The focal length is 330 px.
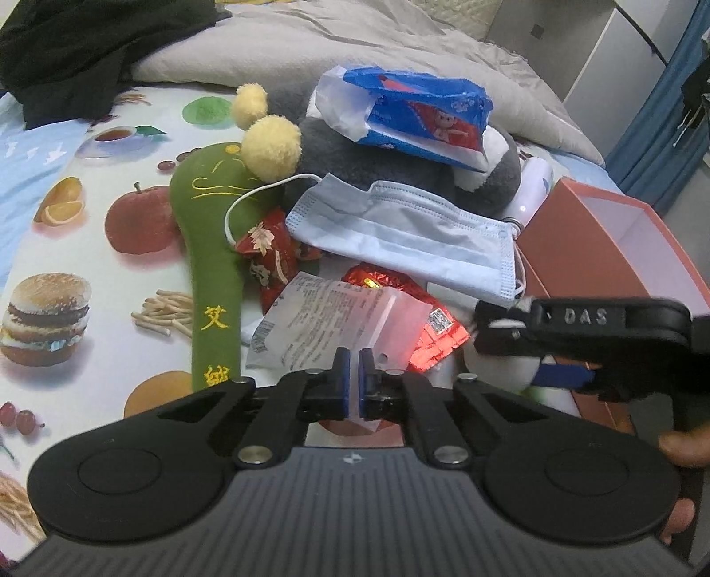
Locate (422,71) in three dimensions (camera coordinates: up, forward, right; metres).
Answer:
(0.354, 0.481, 0.118)

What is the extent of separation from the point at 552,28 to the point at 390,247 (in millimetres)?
2270

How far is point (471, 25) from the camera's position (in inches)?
54.91

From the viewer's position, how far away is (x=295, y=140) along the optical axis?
0.21m

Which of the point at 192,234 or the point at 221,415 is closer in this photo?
the point at 221,415

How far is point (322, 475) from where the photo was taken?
54 millimetres

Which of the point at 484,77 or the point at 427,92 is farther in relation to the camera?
the point at 484,77

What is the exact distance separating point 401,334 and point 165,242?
205mm

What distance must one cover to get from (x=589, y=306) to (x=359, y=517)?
14.4 centimetres

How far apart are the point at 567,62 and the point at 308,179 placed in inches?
81.88

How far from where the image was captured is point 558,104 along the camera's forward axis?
94.3cm

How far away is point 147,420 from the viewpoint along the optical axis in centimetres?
6.4

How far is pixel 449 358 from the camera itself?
9.81 inches

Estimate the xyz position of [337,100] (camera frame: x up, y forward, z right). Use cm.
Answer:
(12.4, 20.8, -1.1)

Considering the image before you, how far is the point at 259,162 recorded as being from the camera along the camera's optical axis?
0.693ft

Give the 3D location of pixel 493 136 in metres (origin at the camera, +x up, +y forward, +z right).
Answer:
(0.153, 0.310, 0.150)

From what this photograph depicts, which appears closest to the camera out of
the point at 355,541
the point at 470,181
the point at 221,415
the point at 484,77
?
the point at 355,541

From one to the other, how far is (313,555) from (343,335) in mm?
151

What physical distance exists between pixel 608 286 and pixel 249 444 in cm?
29.0

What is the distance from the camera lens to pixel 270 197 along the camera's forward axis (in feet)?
0.81

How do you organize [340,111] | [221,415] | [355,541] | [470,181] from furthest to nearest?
[470,181] → [340,111] → [221,415] → [355,541]

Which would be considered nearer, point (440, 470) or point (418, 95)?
point (440, 470)

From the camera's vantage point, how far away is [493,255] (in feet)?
0.77
